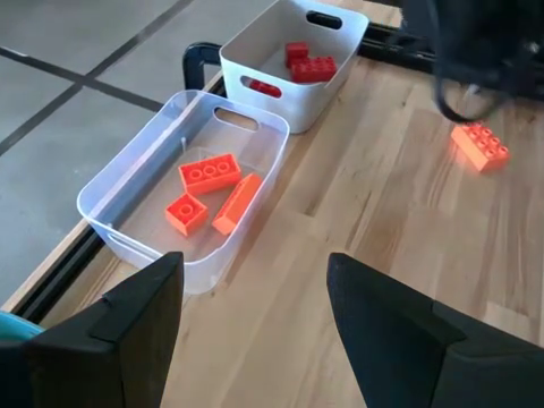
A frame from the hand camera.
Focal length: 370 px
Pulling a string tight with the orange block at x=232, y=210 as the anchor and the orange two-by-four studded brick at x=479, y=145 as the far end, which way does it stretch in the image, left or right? Right
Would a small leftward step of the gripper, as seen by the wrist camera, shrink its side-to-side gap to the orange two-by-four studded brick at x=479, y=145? No
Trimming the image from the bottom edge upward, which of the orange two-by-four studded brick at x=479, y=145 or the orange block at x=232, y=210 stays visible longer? The orange two-by-four studded brick
